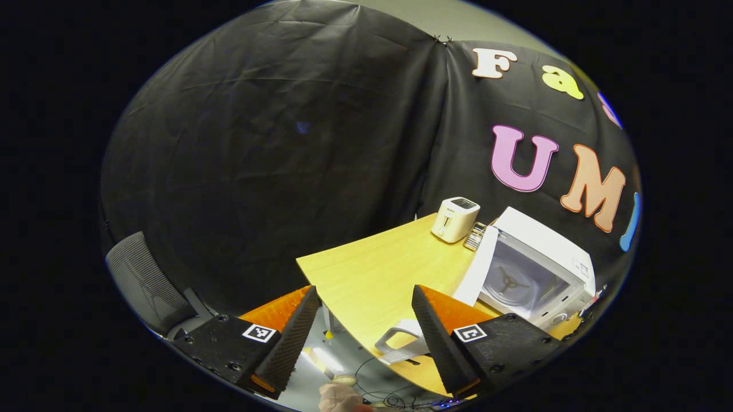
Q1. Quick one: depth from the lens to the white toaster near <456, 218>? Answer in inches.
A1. 25.2

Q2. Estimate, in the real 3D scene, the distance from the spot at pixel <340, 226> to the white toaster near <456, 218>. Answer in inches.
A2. 18.7

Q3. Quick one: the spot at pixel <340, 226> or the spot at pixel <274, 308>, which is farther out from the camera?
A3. spot at pixel <340, 226>

